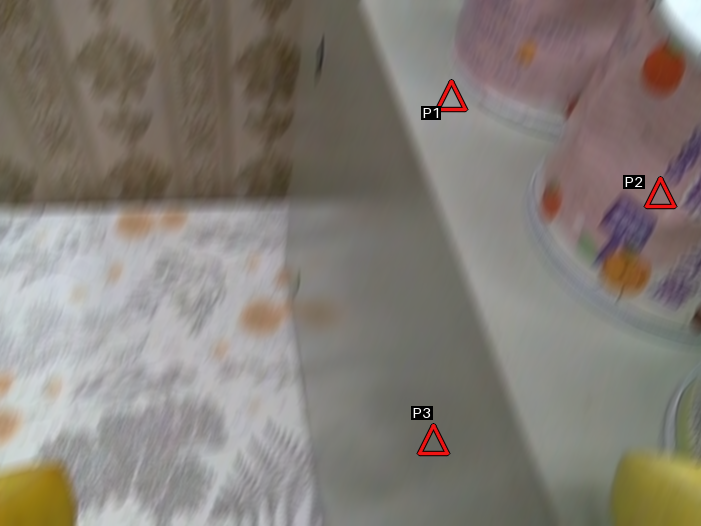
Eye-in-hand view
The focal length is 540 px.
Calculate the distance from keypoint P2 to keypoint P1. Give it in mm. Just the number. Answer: 90
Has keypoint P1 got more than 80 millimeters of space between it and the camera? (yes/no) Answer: Yes
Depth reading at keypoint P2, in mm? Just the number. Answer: 116
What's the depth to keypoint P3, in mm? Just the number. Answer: 167
